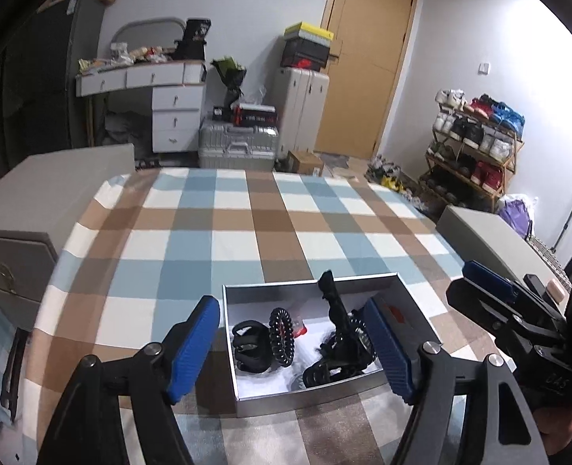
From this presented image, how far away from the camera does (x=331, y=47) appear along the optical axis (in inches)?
64.69

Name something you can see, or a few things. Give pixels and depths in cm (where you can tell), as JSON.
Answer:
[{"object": "checked tablecloth", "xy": [212, 245], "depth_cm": 32.1}, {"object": "tall black clip", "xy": [337, 309], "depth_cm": 18.6}, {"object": "grey open box", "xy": [311, 400], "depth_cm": 15.3}, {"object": "black bead bracelet", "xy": [282, 340]}]

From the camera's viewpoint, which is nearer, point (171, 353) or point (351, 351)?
point (171, 353)

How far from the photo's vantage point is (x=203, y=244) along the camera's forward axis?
12.54 inches

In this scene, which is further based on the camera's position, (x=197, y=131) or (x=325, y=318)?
(x=197, y=131)

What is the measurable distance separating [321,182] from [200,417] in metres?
0.518

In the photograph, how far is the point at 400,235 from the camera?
433 millimetres

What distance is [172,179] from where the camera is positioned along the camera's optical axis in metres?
0.456

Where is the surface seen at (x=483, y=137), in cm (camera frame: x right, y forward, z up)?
(119.1, 102.9, 58.8)

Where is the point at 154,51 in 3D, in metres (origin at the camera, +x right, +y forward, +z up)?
(-0.903, 1.134, 1.243)

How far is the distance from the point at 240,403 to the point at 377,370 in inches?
3.83

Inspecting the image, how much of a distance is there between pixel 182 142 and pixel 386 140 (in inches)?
78.33

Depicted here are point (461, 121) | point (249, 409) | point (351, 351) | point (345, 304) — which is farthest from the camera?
point (461, 121)

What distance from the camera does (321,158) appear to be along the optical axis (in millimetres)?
2154

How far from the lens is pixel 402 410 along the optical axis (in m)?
0.170

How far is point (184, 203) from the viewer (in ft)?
1.283

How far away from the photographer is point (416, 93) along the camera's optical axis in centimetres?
179.9

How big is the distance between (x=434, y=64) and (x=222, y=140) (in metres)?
1.975
